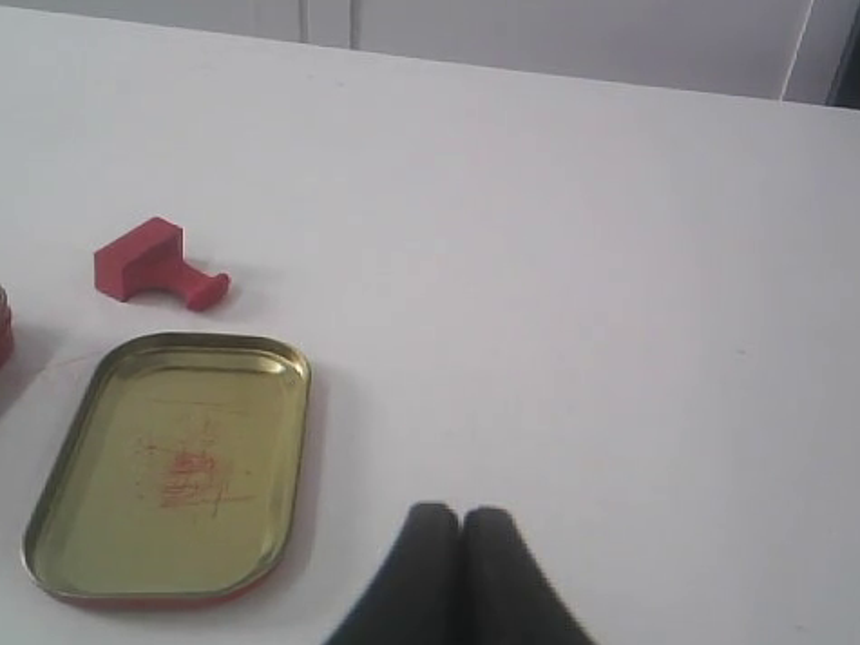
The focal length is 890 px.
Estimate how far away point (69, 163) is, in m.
0.53
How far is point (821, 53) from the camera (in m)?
0.75
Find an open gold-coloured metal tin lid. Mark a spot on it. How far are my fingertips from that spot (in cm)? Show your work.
Where the fingertips would meet: at (472, 578), depth ≈ 12.0 cm
Open gold-coloured metal tin lid: at (172, 464), depth ≈ 34.6 cm
Forward = object depth − fingertip depth = 34.6 − 12.0 = 22.6 cm
Right of the fingertips ≈ -11.3 cm
Down from the fingertips ≈ 1.9 cm
Total distance = √(forward² + right² + down²) = √(22.6² + (-11.3)² + 1.9²) = 25.3 cm
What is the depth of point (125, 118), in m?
0.58
